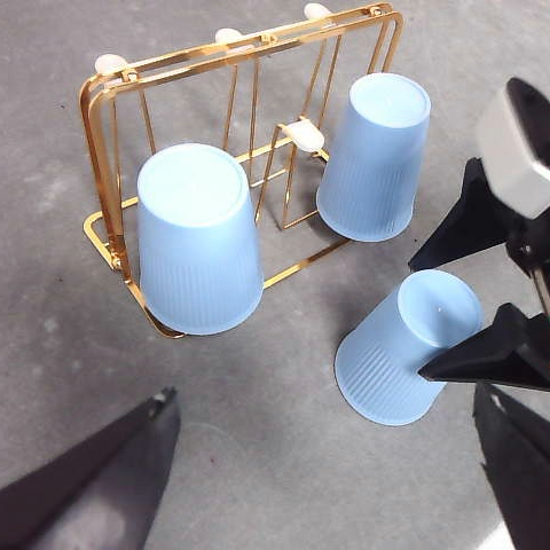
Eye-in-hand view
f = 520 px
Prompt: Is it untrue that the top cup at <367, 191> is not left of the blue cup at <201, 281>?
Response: no

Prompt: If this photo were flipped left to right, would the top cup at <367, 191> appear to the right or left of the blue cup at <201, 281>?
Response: left

